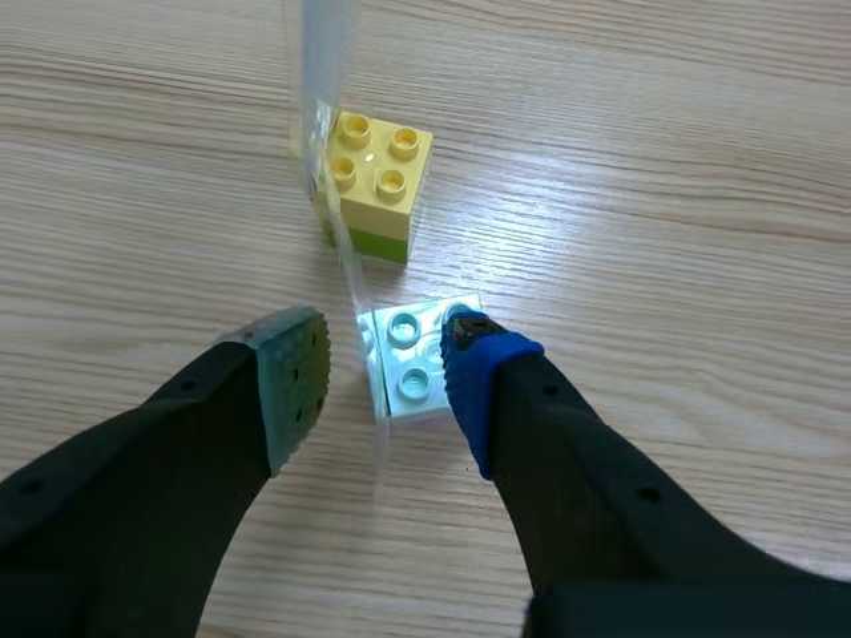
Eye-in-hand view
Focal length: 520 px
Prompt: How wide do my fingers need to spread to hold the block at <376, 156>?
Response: Approximately 0.028 meters.

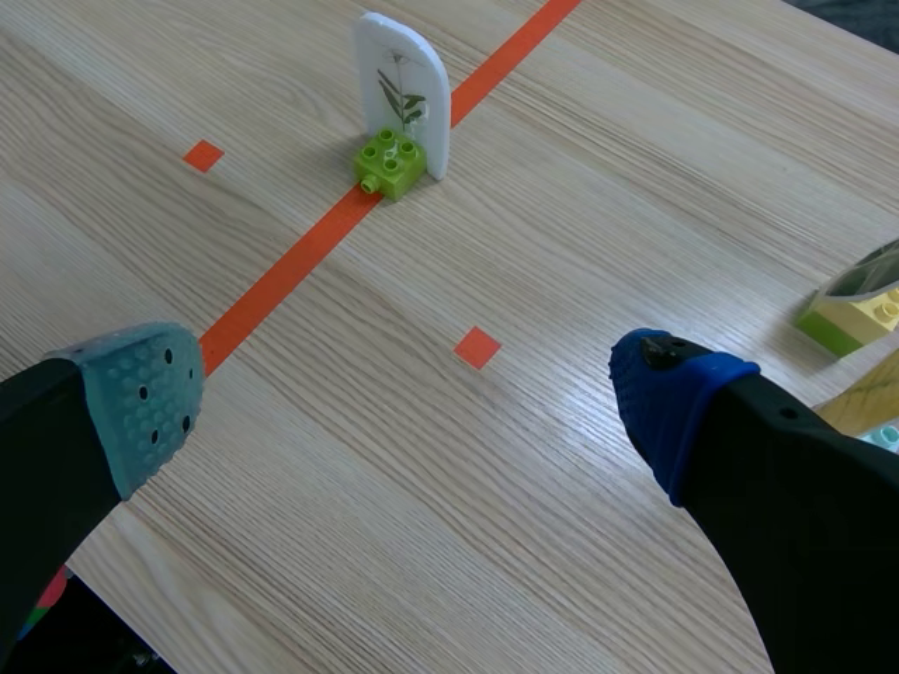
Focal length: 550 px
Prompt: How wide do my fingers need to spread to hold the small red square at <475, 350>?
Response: Approximately 0.020 meters.

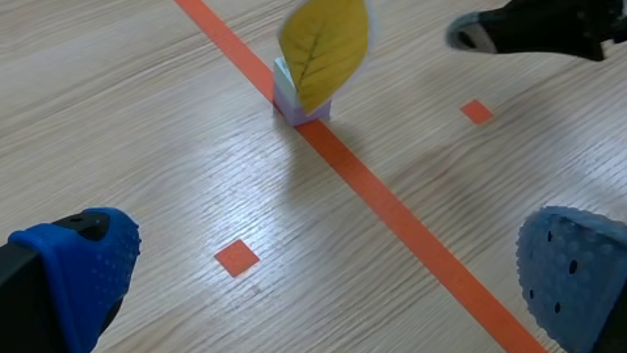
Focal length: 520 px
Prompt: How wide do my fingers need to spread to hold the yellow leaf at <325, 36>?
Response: Approximately 0.062 meters.

